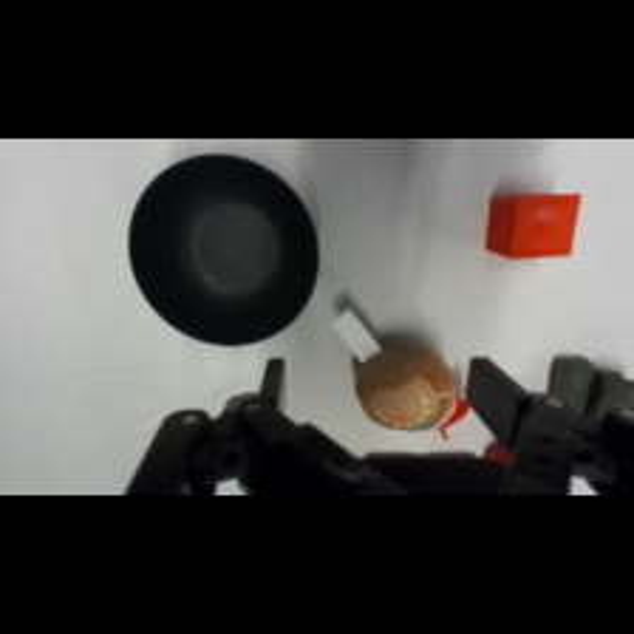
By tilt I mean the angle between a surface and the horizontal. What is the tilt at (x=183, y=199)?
About 67 deg.

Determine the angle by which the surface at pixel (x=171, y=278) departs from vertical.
About 27 deg.

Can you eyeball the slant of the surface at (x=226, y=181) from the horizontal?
About 67 deg.

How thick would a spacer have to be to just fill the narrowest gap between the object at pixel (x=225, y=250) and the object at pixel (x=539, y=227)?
About 7 inches.

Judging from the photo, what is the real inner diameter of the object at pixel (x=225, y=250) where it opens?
About 6 inches.

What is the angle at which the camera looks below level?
About 73 deg.

